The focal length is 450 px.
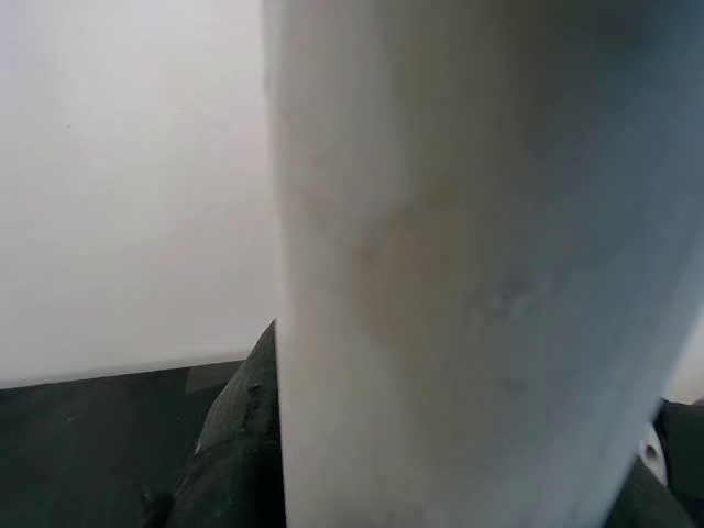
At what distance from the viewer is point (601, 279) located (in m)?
0.086

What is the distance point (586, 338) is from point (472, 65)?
0.053m

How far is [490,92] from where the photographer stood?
3.08 inches

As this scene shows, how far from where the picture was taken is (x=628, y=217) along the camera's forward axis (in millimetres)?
90

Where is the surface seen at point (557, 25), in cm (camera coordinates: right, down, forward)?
(3.3, -3.9, 7.3)

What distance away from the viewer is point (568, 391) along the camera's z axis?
71mm

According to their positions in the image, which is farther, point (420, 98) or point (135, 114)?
point (135, 114)

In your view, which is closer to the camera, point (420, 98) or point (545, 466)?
point (545, 466)

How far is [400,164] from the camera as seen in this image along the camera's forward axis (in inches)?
3.90

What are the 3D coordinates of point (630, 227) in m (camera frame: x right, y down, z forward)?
(0.058, -0.008, 0.094)

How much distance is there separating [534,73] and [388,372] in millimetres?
56

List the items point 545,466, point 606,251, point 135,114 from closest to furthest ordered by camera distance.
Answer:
point 545,466 < point 606,251 < point 135,114

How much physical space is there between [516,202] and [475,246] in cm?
1.0

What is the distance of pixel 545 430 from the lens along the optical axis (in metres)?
0.065

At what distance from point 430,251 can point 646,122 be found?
0.045 metres

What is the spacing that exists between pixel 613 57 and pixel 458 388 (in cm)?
5.9

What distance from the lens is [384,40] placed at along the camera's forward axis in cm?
11.0

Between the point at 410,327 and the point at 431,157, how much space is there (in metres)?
0.034

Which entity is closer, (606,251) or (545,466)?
(545,466)

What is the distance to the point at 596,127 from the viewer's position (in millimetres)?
76

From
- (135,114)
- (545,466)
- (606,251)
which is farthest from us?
(135,114)

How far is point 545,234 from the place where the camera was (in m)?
0.078

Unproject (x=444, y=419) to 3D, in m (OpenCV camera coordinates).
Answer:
(0.013, 0.023, 0.065)
